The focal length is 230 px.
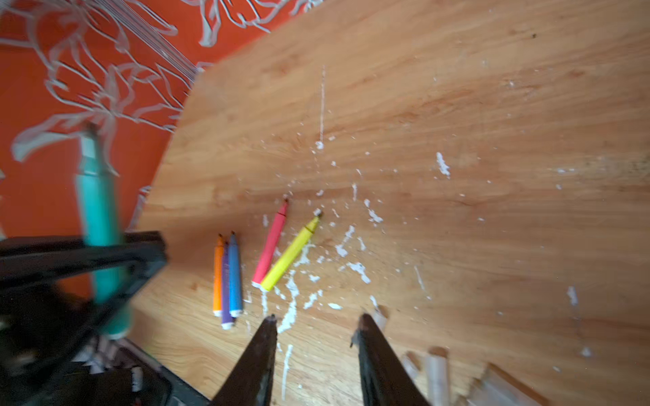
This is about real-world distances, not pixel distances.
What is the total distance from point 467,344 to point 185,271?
438 millimetres

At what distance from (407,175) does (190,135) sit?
59.8 cm

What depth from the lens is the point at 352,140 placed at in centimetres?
32.4

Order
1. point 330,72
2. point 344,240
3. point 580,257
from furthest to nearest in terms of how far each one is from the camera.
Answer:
point 330,72 → point 344,240 → point 580,257

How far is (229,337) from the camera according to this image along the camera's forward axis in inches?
12.44

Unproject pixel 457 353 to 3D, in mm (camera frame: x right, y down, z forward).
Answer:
(115, 121, 188)

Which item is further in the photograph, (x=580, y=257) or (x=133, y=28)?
(x=133, y=28)

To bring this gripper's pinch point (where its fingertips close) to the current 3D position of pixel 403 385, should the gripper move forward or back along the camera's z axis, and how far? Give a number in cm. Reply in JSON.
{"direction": "back", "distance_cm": 3.4}

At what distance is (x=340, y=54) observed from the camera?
408 mm

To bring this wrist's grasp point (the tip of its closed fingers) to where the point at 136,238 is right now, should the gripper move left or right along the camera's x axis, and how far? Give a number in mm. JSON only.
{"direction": "left", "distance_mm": 111}

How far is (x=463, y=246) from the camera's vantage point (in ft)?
0.694

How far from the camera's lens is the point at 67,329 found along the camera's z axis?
0.404 feet

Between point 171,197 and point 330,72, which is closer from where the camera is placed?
point 330,72

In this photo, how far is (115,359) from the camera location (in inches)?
16.83

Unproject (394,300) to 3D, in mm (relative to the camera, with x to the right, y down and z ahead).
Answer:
(76, 97, 225)

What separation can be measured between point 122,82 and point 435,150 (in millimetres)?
820

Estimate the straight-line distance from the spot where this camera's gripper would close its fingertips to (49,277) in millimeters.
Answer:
132

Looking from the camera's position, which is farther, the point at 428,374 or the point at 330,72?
the point at 330,72

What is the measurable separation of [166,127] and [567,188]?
35.51 inches

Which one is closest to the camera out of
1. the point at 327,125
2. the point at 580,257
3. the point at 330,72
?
the point at 580,257

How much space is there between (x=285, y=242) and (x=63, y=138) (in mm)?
625

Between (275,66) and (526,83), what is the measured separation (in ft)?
1.484

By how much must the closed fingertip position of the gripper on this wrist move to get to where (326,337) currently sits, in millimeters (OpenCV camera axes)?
(11, 93, 153)

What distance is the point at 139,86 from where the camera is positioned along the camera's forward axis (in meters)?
0.674

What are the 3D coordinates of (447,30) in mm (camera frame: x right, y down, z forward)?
(174, -208, 306)

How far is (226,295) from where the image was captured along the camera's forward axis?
1.085 ft

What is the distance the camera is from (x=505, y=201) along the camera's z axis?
0.679 feet
